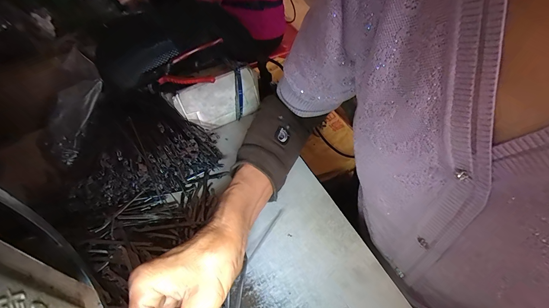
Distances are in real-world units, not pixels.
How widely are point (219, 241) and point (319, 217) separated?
14.5 centimetres

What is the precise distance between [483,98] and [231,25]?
2.520 feet

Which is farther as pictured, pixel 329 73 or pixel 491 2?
pixel 329 73

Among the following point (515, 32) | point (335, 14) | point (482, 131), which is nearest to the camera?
point (515, 32)

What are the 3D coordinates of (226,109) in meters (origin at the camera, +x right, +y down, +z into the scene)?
(-0.076, -0.069, 0.445)

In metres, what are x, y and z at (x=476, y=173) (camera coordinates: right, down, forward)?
(0.127, 0.013, 0.185)

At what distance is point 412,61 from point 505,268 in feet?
0.474

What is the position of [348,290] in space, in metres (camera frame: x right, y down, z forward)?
(0.071, 0.131, 0.280)

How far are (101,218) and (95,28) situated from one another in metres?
0.633

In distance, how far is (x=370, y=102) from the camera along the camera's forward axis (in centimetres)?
22.4

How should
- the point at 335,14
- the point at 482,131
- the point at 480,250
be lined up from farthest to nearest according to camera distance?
the point at 335,14 → the point at 480,250 → the point at 482,131

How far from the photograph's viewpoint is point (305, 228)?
32.8cm

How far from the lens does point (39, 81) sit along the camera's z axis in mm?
430

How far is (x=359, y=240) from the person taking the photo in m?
0.316

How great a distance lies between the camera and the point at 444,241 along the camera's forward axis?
0.740ft

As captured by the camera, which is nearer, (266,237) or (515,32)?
(515,32)

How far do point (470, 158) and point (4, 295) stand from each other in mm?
235

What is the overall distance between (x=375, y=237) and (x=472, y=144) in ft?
0.567

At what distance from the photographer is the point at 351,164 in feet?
2.094

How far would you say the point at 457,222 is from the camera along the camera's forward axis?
8.22 inches

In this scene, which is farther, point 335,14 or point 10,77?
point 10,77

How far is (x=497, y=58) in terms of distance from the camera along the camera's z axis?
0.498ft

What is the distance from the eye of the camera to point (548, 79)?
0.461ft
